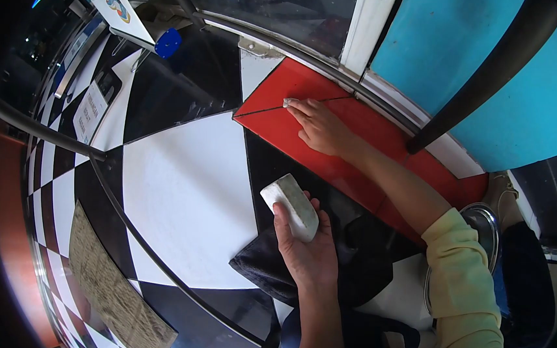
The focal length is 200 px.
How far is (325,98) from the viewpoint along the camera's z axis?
1.400ft

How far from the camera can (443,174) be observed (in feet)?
1.269

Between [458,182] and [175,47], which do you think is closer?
[458,182]

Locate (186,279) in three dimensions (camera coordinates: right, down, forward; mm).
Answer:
(-225, 254, 399)

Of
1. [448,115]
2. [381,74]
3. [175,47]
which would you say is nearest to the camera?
[448,115]

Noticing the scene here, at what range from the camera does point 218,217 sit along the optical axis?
1.354 ft

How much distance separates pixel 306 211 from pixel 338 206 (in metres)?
0.156

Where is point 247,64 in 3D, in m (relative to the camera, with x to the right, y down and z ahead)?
(-0.082, -0.276, 0.452)

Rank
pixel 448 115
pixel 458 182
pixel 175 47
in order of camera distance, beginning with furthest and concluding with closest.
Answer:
1. pixel 175 47
2. pixel 458 182
3. pixel 448 115

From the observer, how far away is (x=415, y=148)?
354mm

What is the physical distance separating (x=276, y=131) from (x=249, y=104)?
95 millimetres

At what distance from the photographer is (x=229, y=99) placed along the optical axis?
2.503 feet

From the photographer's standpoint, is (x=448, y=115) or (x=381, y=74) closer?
(x=448, y=115)

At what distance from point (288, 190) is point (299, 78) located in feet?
1.000

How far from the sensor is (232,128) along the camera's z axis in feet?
1.426

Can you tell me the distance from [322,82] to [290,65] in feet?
0.304

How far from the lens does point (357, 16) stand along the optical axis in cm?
21.2

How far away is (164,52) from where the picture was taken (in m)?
0.457

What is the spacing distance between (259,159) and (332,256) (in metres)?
0.247

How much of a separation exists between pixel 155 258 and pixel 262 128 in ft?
1.180

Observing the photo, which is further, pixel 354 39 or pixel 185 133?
pixel 185 133

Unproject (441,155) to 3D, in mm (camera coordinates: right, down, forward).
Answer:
(375, -39, 351)

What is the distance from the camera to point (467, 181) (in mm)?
331
